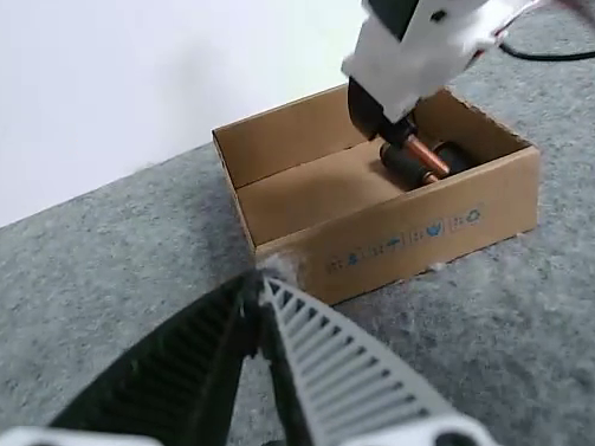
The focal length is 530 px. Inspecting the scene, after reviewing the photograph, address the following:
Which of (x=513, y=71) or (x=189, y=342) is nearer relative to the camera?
(x=189, y=342)

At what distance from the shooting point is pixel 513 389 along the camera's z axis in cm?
22.4

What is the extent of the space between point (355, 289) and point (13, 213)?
0.315 m

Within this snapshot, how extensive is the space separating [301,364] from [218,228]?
0.896ft

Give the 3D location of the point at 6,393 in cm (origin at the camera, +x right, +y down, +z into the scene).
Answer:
(-15.7, 9.2, 29.1)

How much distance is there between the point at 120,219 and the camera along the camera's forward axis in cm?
41.0

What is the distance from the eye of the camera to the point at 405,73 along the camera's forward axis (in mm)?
243

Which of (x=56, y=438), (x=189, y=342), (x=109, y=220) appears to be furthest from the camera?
(x=109, y=220)

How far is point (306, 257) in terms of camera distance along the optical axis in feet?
0.858

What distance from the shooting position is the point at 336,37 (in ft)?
1.560

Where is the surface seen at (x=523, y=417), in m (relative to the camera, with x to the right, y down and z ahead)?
(0.088, 0.075, 0.214)

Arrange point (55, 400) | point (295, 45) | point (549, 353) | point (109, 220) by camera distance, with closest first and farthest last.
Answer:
point (549, 353), point (55, 400), point (109, 220), point (295, 45)

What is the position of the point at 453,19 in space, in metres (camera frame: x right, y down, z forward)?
(0.063, -0.082, 0.214)

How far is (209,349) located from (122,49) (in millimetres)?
364

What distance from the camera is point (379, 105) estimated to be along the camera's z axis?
0.270 m

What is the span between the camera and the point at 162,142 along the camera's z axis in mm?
463

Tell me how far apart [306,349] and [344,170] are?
0.938 feet

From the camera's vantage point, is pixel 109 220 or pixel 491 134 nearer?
pixel 491 134

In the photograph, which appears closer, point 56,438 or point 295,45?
point 56,438

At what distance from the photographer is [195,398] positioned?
9.3 centimetres

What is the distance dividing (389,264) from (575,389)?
0.322ft

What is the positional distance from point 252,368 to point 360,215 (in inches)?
3.58

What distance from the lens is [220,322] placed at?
4.48 inches
